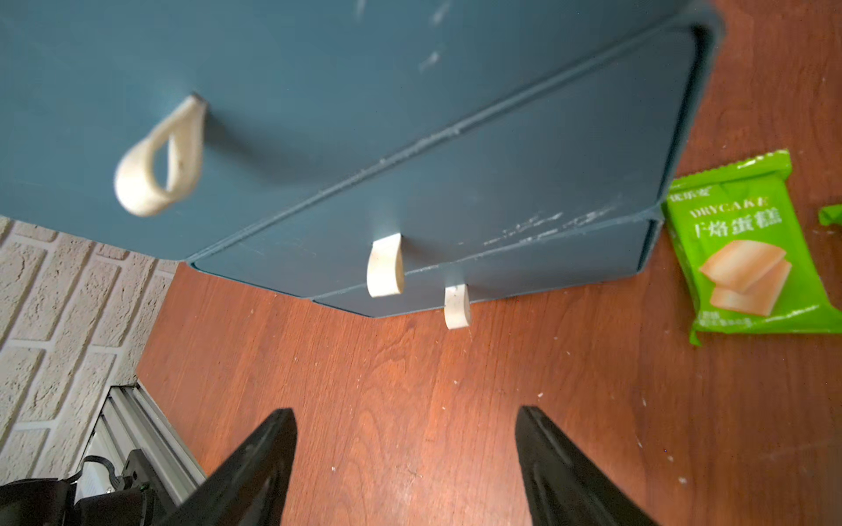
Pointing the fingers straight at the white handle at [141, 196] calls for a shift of 5.1 centimeters left and 7.3 centimeters up.
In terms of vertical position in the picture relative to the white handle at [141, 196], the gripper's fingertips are further down.
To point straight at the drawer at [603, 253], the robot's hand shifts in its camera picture up.
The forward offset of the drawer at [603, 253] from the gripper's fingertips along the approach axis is 5.8 centimeters.
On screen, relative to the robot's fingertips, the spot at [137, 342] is higher.
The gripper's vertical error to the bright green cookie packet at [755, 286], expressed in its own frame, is 2.3 centimeters up.
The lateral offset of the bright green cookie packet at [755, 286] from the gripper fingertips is 14.6 centimeters right.
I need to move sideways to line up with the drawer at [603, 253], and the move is 8.7 centimeters right.
